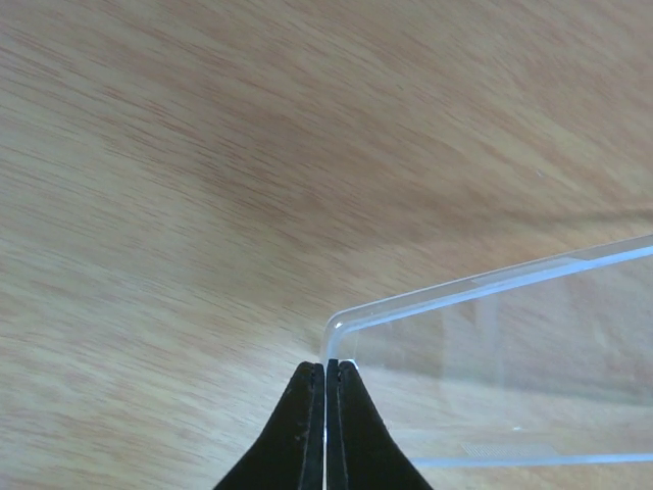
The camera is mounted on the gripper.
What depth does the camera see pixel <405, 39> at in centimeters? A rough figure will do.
~11 centimetres.
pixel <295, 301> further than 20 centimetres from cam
Nope.
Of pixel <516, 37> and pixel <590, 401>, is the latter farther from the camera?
Yep.
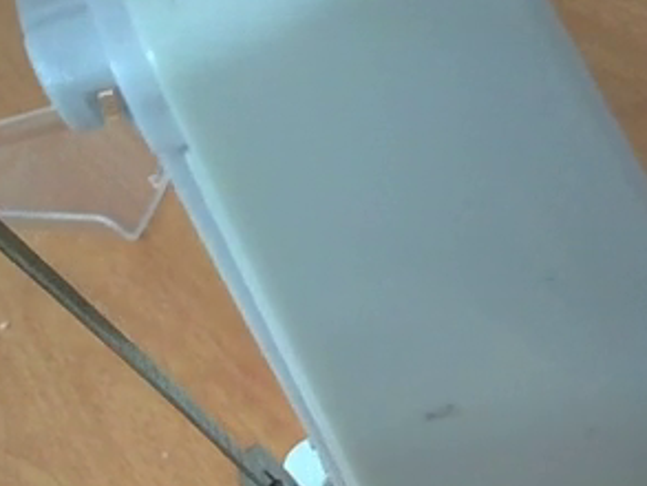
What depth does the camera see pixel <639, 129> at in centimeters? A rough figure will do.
~29 centimetres.
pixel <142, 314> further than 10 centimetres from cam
Yep.
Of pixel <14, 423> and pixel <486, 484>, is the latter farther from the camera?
Nope.
